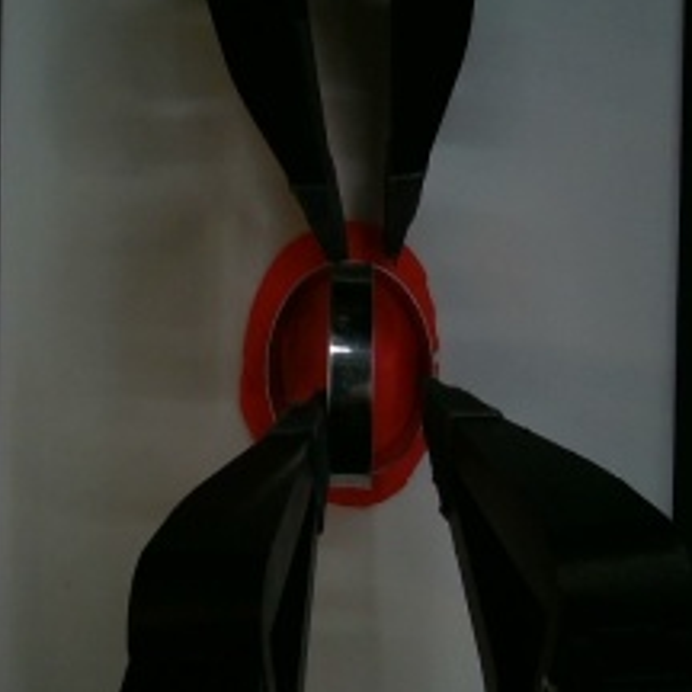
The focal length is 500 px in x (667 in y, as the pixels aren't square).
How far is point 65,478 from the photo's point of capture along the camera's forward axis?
0.203 metres

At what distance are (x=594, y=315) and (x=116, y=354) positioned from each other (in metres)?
0.195

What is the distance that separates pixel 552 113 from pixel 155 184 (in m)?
0.162

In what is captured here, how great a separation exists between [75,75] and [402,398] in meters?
0.161

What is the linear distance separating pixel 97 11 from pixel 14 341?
10.5cm

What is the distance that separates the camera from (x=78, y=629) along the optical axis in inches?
8.03

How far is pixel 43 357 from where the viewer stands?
202mm

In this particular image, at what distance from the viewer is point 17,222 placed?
7.91 inches

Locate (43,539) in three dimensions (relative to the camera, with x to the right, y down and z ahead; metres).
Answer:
(-0.123, 0.059, 0.203)

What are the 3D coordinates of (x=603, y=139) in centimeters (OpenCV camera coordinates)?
(10.6, -6.3, 20.3)

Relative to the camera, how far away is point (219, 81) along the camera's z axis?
0.201 metres

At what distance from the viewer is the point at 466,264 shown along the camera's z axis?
203 millimetres

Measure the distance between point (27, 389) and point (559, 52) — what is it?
239 mm

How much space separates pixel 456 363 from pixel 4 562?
0.194 m

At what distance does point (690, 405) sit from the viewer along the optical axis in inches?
8.12

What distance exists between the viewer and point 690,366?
0.206 metres

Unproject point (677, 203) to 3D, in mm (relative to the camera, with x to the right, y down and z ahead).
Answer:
(137, -44, 204)

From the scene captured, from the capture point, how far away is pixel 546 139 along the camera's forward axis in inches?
7.98
